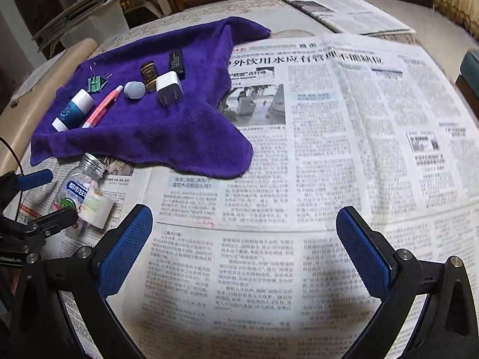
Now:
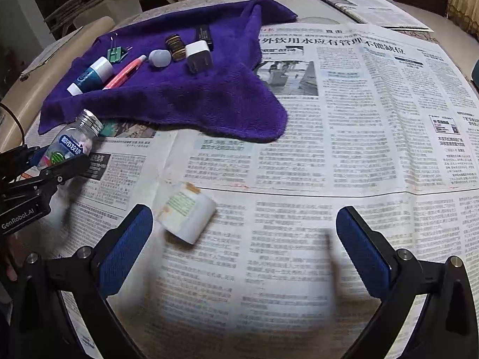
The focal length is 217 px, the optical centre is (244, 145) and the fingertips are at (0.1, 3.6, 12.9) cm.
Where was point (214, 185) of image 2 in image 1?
[185, 222]
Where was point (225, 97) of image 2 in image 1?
[190, 137]
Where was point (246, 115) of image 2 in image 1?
[212, 152]
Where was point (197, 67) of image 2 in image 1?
[167, 101]
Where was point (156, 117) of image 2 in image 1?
[131, 156]
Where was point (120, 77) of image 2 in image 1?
[100, 110]
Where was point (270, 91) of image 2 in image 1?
[235, 126]
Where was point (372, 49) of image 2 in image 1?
[347, 62]
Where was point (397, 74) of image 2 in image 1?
[372, 89]
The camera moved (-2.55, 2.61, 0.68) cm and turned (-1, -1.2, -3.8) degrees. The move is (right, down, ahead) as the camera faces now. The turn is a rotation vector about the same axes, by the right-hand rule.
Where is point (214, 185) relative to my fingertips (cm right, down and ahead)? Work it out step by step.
Same point in image 1: (185, 222)
Lens distortion: too large to triangulate
Depth ≈ 15.4 cm
Right of the camera = (x - centre x) × depth / focal length = (214 - 244) × 15.4 / 217 = -2.1 cm
Down from the camera = (y - centre y) × depth / focal length = (185 - 145) × 15.4 / 217 = 2.8 cm
From the fingertips = (right, down, depth) - fingertips = (-2.1, 2.8, 15.4) - (0.1, 3.6, 12.9) = (-2.2, -0.8, 2.5) cm
Between the fingers? no
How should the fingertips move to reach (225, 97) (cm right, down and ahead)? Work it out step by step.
Same point in image 1: (190, 137)
Lens distortion: small
Corrected for the turn = (190, 137) rotated by (1, 1.2, 3.8) degrees = (196, 130)
Parallax in y = 130 - 97 = 33 px
Pixels from centre = 130 - 145 = -15 px
Depth = (focal length × move down - pixels from centre × move ahead) / parallax = (217 × 2.61 - (-15) × 0.68) / 33 = (566.37 - (-10.2)) / 33 = 576.57 / 33 = 17.5 cm
Right of the camera = (x - centre x) × depth / focal length = (225 - 244) × 17.5 / 217 = -1.5 cm
Down from the camera = (y - centre y) × depth / focal length = (97 - 145) × 17.5 / 217 = -3.9 cm
From the fingertips = (right, down, depth) - fingertips = (-1.5, -3.9, 17.5) - (0.1, 3.6, 12.9) = (-1.6, -7.5, 4.6) cm
Between the fingers? no
